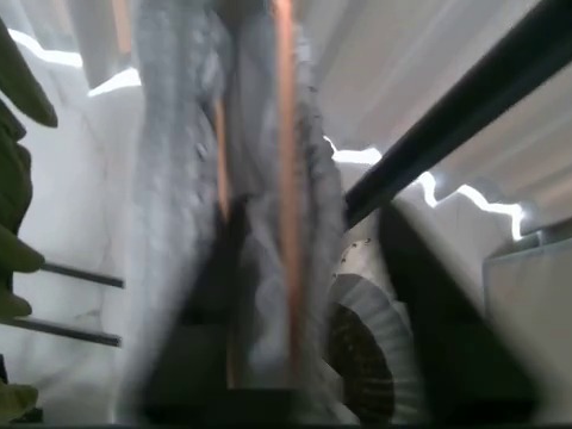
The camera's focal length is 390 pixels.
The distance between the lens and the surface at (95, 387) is 924 millimetres.
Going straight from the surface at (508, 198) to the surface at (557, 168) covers 223 millimetres.
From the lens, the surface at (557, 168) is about 1228 millimetres away.
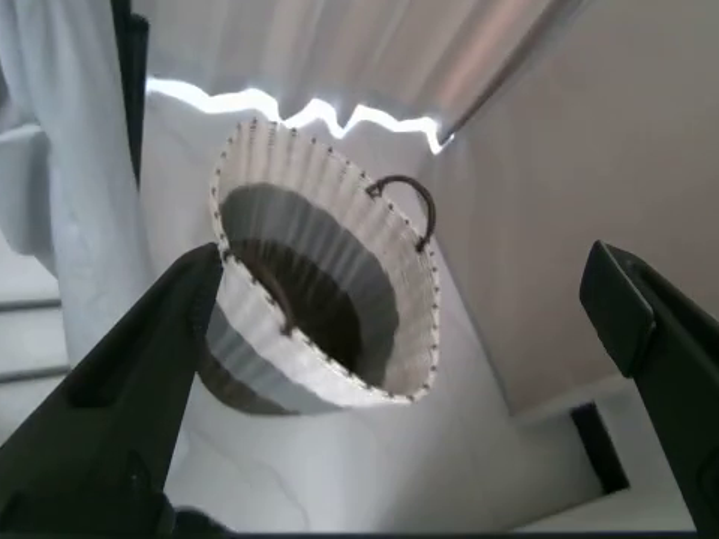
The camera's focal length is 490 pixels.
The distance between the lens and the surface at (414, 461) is 1139 millimetres.
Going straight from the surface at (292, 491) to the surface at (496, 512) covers 512 millimetres.
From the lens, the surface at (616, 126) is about 1049 millimetres away.
